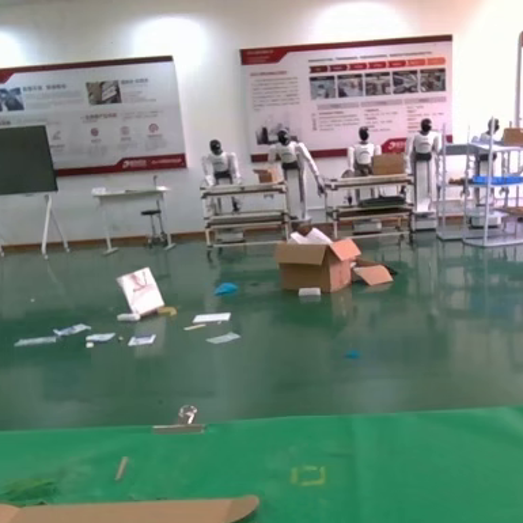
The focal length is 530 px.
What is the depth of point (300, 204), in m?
6.846
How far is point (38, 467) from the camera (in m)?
0.679
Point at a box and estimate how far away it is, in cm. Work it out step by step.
Pixel: (307, 265)
Endpoints: (281, 269), (350, 264)
Size in pixels = √((350 − 281)² + (269 − 264)²) = 69 px
Physical size ≈ 59.0 cm
Distance from the camera = focal length × physical size ÷ size in pixels = 530 × 59.0 ÷ 69 = 453.2 cm
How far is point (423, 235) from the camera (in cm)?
715.2
